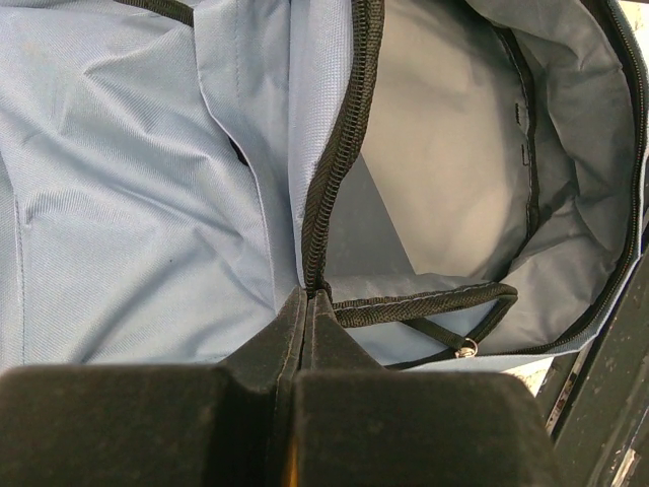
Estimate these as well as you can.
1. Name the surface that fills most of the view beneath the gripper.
Most of the view is filled by a pale blue-grey fabric bag.
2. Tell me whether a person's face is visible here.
No, there's no face in view.
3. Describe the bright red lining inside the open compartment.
The lining is grey, not red.
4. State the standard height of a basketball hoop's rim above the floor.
10 feet (about 3.05 metres)
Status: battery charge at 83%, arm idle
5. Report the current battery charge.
The battery charge is 83%.
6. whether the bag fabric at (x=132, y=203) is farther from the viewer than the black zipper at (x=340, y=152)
Yes.
